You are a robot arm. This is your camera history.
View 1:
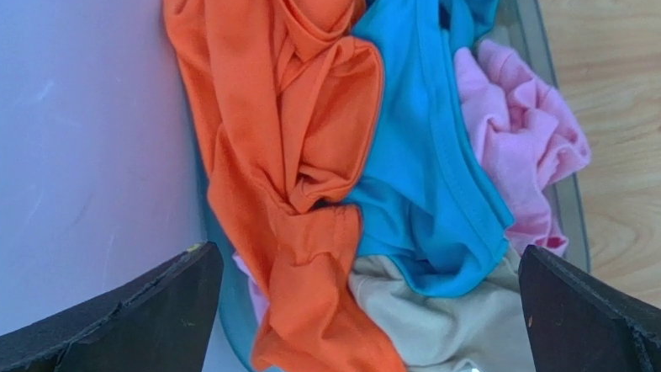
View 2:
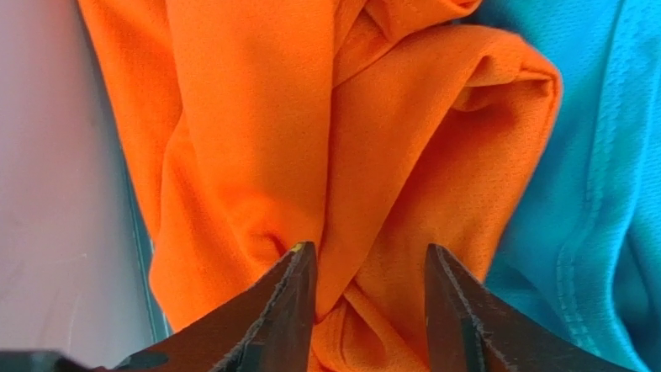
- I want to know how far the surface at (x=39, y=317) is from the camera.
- 16.3 centimetres
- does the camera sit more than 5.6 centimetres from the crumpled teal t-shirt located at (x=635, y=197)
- yes
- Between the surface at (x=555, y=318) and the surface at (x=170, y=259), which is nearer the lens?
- the surface at (x=555, y=318)
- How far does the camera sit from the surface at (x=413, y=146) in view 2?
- 13.9 centimetres
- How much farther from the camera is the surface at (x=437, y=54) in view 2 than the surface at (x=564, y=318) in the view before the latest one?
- 2.4 centimetres
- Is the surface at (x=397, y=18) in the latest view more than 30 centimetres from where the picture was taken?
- no
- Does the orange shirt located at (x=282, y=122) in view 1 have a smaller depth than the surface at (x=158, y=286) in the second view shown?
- no
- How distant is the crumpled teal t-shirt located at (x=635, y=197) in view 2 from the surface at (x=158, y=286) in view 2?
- 15.2 centimetres
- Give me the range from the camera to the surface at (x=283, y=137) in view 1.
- 35.6 centimetres
